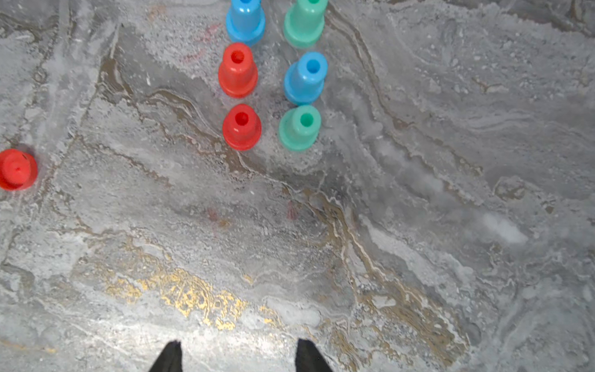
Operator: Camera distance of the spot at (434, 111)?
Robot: ~223 millimetres
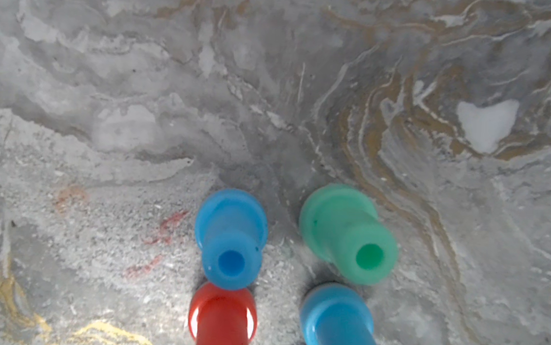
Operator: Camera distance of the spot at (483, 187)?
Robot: ~136 millimetres
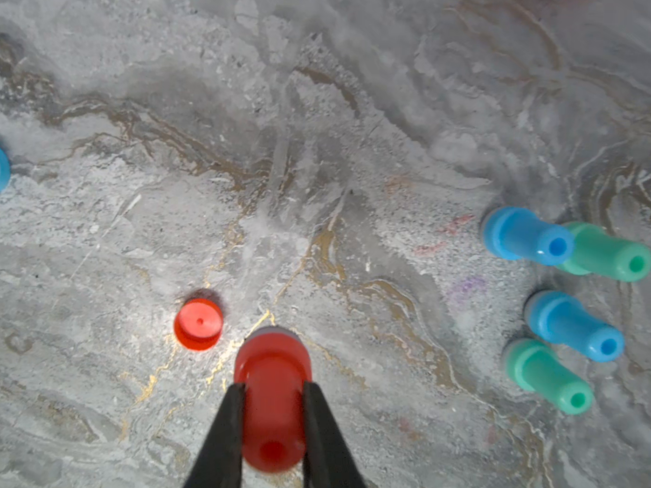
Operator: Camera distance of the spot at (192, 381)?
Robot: ~177 millimetres
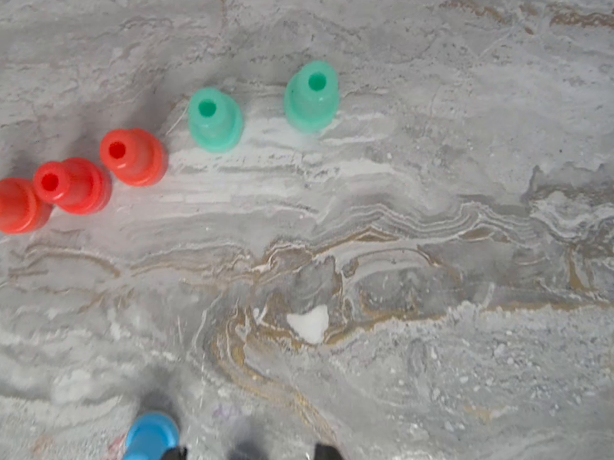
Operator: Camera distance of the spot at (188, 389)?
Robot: ~216 millimetres
